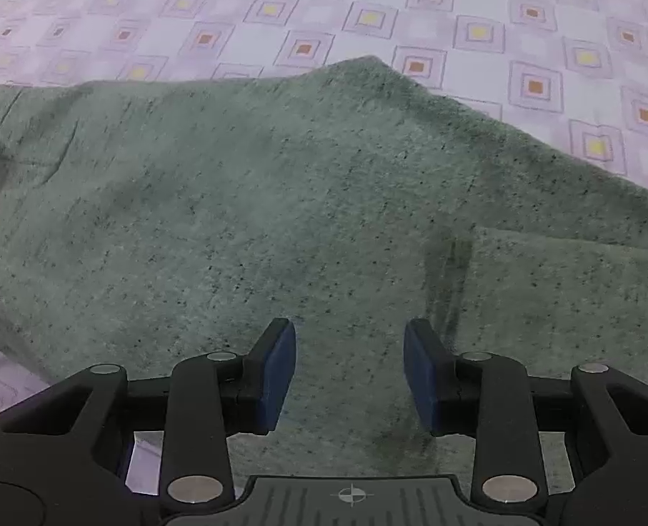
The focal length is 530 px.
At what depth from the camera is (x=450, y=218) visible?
25.1cm

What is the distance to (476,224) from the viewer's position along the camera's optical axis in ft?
0.813

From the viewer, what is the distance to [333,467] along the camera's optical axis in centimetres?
21.1

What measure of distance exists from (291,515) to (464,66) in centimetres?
30.8

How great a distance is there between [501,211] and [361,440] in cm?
12.7

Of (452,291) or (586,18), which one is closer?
(452,291)

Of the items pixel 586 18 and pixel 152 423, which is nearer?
pixel 152 423

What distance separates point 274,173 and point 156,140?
0.227ft

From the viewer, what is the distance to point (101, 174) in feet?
0.895

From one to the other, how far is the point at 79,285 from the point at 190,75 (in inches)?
6.52

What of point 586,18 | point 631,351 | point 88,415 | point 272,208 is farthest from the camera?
point 586,18

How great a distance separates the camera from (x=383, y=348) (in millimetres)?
227

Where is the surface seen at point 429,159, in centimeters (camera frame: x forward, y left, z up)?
(26.6, -5.4, 5.3)

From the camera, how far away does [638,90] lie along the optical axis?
0.929 ft

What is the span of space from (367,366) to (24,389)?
0.181m

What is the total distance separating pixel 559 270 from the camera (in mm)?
231

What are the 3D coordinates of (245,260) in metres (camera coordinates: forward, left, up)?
(0.249, 0.037, 0.001)

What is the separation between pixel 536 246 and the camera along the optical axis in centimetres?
23.8

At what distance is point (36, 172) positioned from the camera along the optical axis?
287 mm

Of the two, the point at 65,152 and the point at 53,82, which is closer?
the point at 65,152

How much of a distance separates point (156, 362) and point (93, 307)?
0.047 meters

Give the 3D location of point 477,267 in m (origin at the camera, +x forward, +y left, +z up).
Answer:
(0.236, -0.070, -0.002)

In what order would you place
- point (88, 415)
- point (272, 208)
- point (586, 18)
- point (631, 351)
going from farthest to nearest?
point (586, 18) > point (272, 208) > point (631, 351) > point (88, 415)
